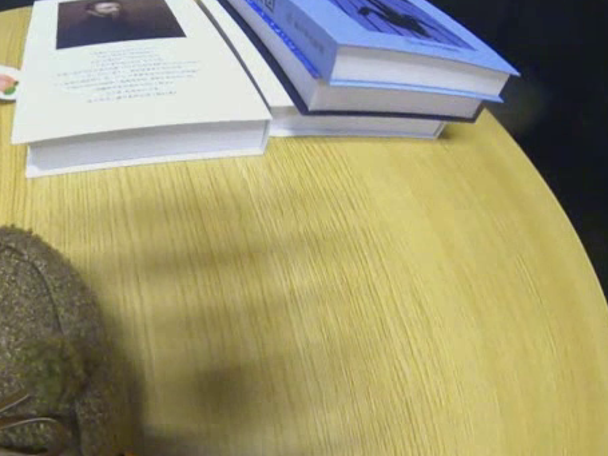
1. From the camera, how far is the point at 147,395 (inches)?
It's 7.4 inches away.
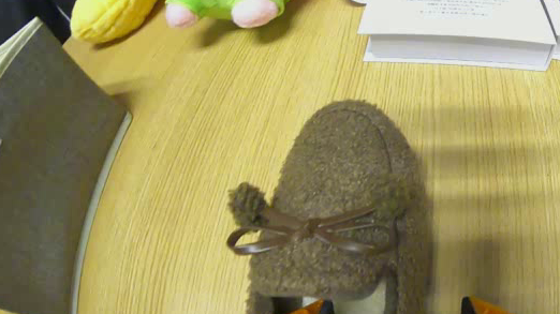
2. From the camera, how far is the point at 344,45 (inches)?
It's 12.6 inches away.
